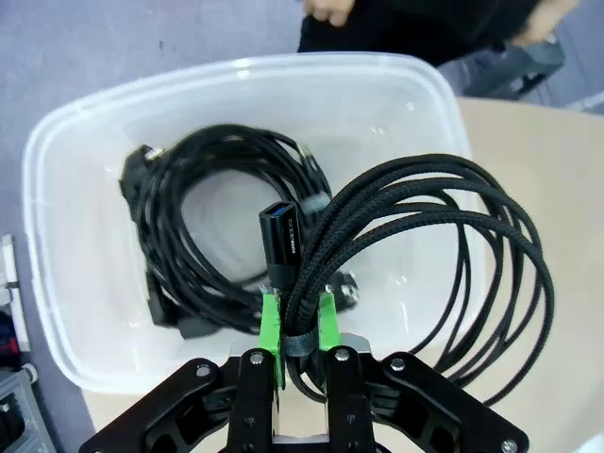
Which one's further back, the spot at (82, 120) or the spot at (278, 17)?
spot at (278, 17)
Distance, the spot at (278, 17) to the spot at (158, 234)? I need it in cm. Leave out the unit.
132.9
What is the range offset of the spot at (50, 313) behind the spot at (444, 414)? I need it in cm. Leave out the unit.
11.5
